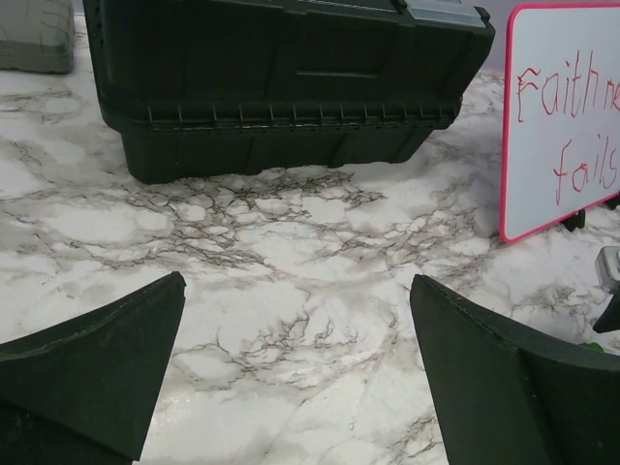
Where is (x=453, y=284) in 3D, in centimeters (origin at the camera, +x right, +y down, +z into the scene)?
(17.9, 6.0, 48.0)

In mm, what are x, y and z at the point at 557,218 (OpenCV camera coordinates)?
(380, -29, 583)

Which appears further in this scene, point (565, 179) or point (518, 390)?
point (565, 179)

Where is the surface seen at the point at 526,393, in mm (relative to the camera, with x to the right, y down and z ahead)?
(40, 29, 70)

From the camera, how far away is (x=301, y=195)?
1.575 feet

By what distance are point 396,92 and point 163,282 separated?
37.1cm

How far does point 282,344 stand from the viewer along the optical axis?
373 mm

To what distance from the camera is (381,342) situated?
15.98 inches

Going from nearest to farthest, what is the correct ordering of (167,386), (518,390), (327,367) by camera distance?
(518,390) → (167,386) → (327,367)

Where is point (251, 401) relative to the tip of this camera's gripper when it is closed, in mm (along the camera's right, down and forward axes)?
(-48, 128, 188)

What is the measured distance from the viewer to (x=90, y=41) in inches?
13.37

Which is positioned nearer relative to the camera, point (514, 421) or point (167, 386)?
point (514, 421)

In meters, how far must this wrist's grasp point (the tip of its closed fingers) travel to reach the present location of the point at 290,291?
0.260

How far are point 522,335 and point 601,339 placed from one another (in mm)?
555

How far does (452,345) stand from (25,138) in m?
0.479

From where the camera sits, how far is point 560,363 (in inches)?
2.60

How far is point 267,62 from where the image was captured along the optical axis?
0.338 metres

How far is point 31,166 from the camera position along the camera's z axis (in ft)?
1.282

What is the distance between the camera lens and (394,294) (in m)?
0.444

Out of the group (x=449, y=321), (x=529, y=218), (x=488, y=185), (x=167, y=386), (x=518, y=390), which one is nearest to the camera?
(x=518, y=390)

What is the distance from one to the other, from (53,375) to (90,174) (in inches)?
15.38

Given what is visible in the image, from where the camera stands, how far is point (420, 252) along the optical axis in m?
0.491

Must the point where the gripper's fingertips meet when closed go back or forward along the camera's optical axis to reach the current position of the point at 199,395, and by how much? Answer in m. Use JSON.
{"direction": "forward", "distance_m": 0.178}

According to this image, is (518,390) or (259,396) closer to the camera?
(518,390)

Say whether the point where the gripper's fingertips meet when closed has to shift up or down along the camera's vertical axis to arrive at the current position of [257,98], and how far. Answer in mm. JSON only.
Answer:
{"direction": "up", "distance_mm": 152}

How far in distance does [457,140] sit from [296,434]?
1.750ft

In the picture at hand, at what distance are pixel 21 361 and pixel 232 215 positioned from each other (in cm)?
37.0
